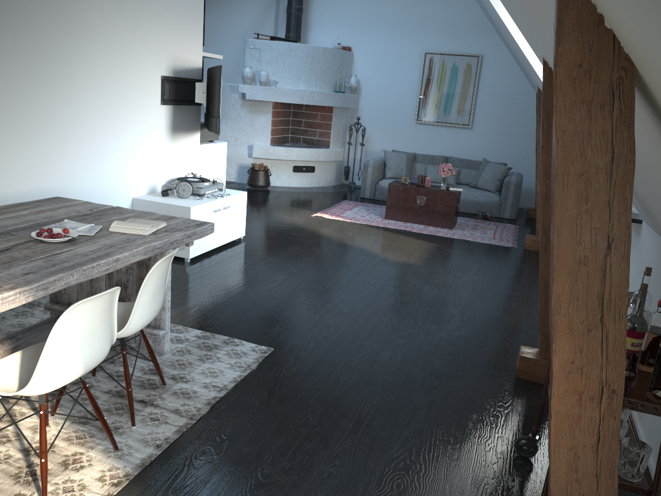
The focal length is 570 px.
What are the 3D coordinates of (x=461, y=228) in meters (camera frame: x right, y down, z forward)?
(1.73, -0.26, 7.59)

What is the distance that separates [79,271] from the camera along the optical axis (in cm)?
233

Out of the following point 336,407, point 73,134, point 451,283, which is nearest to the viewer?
point 336,407

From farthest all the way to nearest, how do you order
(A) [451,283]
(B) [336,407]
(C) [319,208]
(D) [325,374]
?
(C) [319,208] → (A) [451,283] → (D) [325,374] → (B) [336,407]

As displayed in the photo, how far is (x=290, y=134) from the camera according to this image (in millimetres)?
10151

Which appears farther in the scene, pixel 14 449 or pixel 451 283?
pixel 451 283

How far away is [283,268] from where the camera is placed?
5.20 m

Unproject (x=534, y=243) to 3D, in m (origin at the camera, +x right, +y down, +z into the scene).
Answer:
(2.40, -0.06, 6.71)

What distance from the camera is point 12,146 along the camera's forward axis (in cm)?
387

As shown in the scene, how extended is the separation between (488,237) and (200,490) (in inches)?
222

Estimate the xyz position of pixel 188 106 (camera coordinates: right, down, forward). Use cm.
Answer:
(-143, -142, 575)

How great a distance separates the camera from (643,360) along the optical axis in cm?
201

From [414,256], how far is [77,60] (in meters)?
3.59

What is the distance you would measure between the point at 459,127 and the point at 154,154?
593 cm

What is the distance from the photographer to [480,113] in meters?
9.57

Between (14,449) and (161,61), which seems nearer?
(14,449)

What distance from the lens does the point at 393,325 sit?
412 cm

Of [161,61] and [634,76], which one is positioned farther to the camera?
[161,61]

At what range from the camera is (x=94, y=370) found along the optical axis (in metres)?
3.01

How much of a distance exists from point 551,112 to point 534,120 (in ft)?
22.0

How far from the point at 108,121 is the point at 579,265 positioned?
171 inches

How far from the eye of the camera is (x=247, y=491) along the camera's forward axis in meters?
2.29

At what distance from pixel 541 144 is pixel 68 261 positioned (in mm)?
2468
